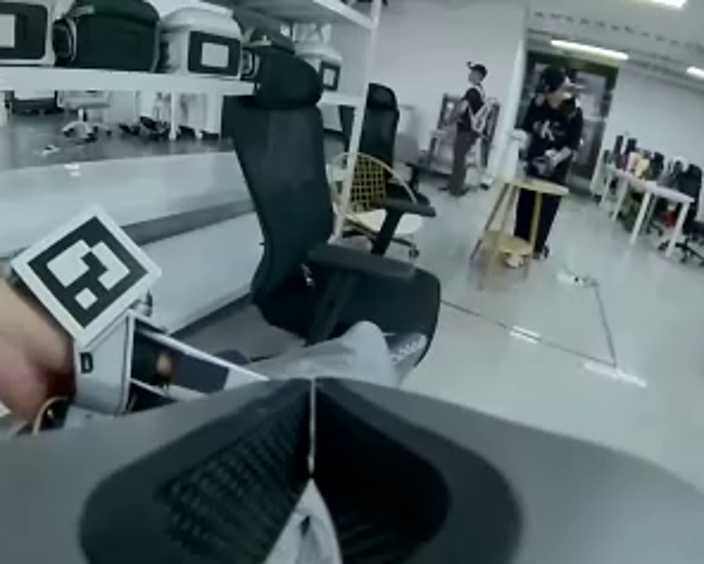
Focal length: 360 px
### The spot at <51, 393> and the spot at <431, 291>: which of them is farther from the lens?
The spot at <431, 291>

### Is the spot at <424, 274> in front of the spot at <1, 203>, as seen from the camera? Yes or no?
No

### Pick the farther one: the spot at <579, 336> or the spot at <181, 372>.
The spot at <579, 336>

### What is the distance between the spot at <424, 274> and the spot at <181, 372>, measured point to point? In m, please.
1.204 m

### Depth to the spot at <3, 298>, please. In m, please.
0.150 m

### Estimate how far the spot at <3, 298> lies from the spot at <51, 393> in the physical scene. In m, please.
0.062 m

